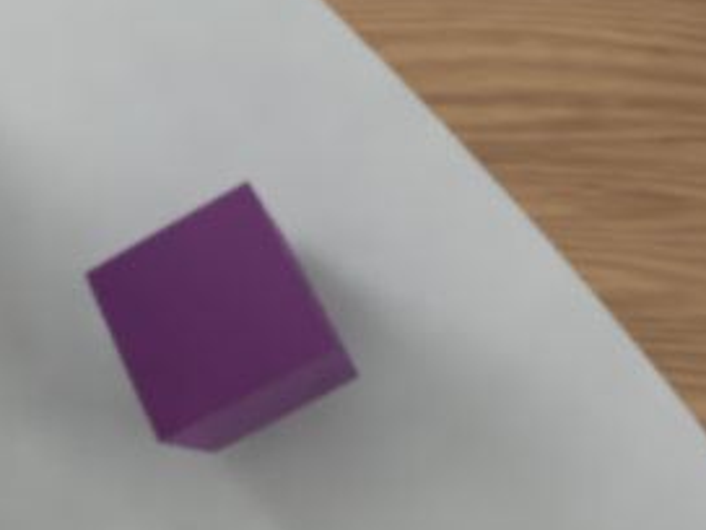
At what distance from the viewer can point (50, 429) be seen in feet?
0.77

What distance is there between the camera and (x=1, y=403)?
9.37 inches

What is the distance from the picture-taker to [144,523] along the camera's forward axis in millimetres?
224

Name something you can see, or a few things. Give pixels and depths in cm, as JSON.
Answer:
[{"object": "block", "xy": [219, 326], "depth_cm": 18.9}]

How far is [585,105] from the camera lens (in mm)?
241

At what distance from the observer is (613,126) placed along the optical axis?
0.24 meters
